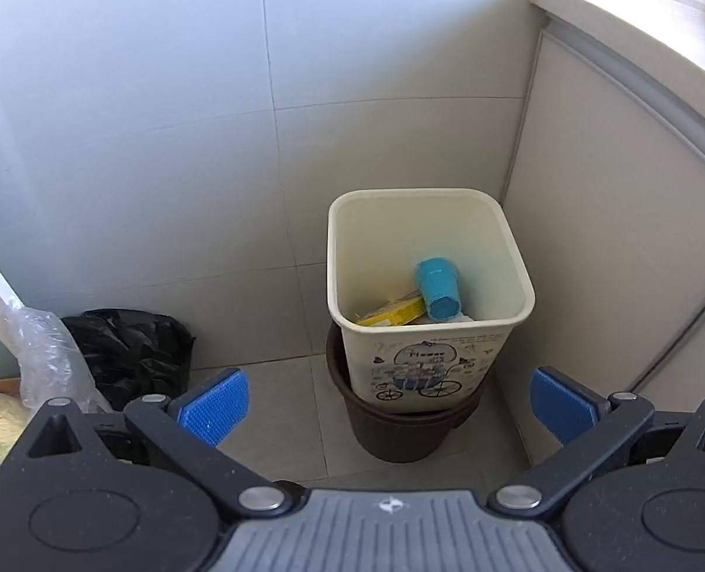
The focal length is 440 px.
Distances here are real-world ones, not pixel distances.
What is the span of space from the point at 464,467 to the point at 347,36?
68.0 centimetres

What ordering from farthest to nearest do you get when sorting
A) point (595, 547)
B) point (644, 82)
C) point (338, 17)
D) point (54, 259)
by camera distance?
point (54, 259) > point (338, 17) > point (644, 82) > point (595, 547)

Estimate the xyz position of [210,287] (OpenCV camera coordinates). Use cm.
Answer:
(-24.3, 0.4, 71.4)

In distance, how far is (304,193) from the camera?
607 mm

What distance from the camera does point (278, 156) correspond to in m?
0.555

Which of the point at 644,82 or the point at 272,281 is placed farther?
the point at 272,281

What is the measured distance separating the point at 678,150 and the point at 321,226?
0.501 metres

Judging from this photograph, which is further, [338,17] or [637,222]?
[338,17]

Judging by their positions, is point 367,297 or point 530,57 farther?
point 367,297

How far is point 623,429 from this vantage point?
0.072 m

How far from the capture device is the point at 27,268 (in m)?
0.603

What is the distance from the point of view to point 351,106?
51.6 cm

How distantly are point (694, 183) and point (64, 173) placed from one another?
73.2 cm

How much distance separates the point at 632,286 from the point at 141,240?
661 millimetres

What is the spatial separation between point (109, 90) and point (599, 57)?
55.5 centimetres

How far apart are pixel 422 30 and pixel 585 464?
0.515 meters

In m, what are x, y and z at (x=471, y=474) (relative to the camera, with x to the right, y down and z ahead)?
(0.196, 0.326, 0.675)

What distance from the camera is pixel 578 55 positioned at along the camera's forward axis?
0.360 m

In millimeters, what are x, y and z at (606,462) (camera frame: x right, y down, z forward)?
(45, 33, 65)

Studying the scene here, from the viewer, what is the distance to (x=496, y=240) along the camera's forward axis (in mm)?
485

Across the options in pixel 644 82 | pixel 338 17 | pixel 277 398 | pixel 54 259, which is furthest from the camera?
pixel 277 398

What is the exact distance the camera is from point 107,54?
40.1 cm

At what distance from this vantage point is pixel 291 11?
0.412 m
